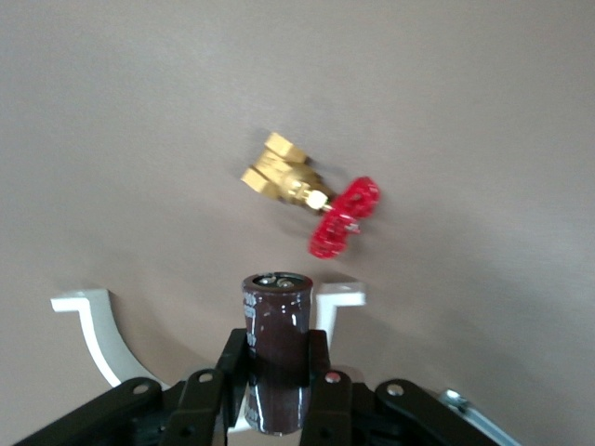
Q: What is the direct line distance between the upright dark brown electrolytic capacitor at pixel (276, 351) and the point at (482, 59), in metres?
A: 0.195 metres
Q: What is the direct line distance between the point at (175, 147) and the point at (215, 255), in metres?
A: 0.074 metres
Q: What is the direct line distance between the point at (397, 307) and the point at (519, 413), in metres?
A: 0.103 metres
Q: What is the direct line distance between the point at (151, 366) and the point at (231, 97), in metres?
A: 0.194 metres
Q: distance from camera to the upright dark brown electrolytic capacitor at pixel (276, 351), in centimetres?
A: 14.1 centimetres
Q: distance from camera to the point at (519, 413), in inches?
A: 9.0 inches
